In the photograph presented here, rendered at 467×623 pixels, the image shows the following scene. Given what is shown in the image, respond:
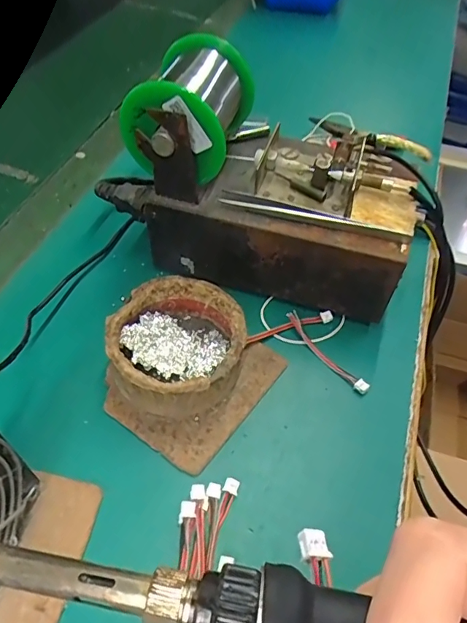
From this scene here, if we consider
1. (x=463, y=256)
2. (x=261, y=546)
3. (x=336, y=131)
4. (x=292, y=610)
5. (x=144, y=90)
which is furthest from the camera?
(x=463, y=256)

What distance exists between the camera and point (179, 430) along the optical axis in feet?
0.930

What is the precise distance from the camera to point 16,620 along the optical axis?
0.726 feet

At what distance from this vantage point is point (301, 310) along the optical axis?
35.2cm

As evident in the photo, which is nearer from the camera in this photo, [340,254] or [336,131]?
[340,254]

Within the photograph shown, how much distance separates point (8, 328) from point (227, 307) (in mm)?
155

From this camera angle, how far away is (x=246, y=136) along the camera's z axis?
1.198 feet

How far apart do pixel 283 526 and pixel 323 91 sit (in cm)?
108.9

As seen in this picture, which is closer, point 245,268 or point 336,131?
point 245,268

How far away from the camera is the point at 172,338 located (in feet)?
1.036

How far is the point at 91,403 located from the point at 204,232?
137 millimetres

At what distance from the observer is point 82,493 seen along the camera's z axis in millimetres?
260

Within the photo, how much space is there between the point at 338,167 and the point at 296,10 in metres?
0.836

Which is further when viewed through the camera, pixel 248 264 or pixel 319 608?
pixel 248 264

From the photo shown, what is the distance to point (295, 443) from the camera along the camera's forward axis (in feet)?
0.941

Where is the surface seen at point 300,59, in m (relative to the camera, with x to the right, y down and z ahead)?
(0.157, -0.585, 1.072)

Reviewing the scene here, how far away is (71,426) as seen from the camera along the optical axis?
28.6cm

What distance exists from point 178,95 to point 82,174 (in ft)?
0.673

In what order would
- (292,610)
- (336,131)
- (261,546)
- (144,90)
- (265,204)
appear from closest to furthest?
(292,610), (261,546), (144,90), (265,204), (336,131)

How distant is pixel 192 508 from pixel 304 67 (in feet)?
3.591

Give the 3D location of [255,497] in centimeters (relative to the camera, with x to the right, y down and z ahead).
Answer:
(1.2, 10.7, 26.5)

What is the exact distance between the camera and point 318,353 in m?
0.327

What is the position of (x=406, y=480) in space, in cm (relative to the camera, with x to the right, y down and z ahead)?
(10.4, 10.1, 27.6)
